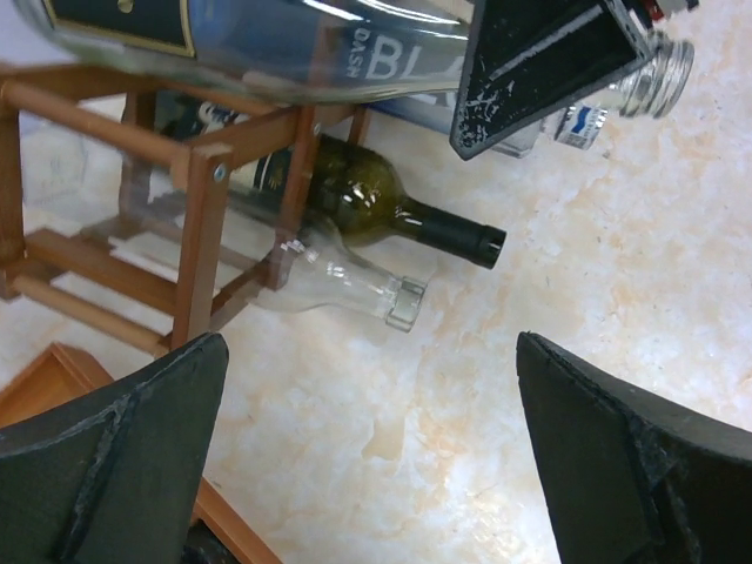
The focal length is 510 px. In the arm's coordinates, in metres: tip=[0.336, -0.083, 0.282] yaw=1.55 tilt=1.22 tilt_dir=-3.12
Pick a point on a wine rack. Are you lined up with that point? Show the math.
Wine rack: at (197, 200)
Where the gripper would land if lowered straight down: (402, 422)
Gap right in the image ≈ -0.078 m
Gap up in the image ≈ 0.074 m
Image right, in the arm's axes = (cos(yaw), sin(yaw)) = (cos(1.55), sin(1.55)) = (0.021, 1.000)
Image up, in the arm's axes = (-sin(yaw), cos(yaw)) = (-1.000, 0.021)
Move = gap right · image right + gap up · image up = -0.078 · (0.021, 1.000) + 0.074 · (-1.000, 0.021) = (-0.076, -0.076) m
Goal = tip + move = (0.336, -0.083) + (-0.076, -0.076) = (0.260, -0.159) m
Length of the move = √((-0.076)² + (-0.076)²) = 0.107 m
Lined up (within 0.02 m)? 0.107 ≥ 0.02, so no
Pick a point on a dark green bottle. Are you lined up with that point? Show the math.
Dark green bottle: at (368, 206)
Where the gripper would land if lowered straight down: (402, 422)
Gap right in the image ≈ -0.018 m
Gap up in the image ≈ 0.139 m
Image right, in the arm's axes = (cos(yaw), sin(yaw)) = (cos(1.55), sin(1.55)) = (0.021, 1.000)
Image up, in the arm's axes = (-sin(yaw), cos(yaw)) = (-1.000, 0.021)
Move = gap right · image right + gap up · image up = -0.018 · (0.021, 1.000) + 0.139 · (-1.000, 0.021) = (-0.139, -0.015) m
Goal = tip + move = (0.336, -0.083) + (-0.139, -0.015) = (0.197, -0.098) m
Length of the move = √((-0.139)² + (-0.015)²) = 0.140 m
Lined up (within 0.02 m)? 0.140 ≥ 0.02, so no
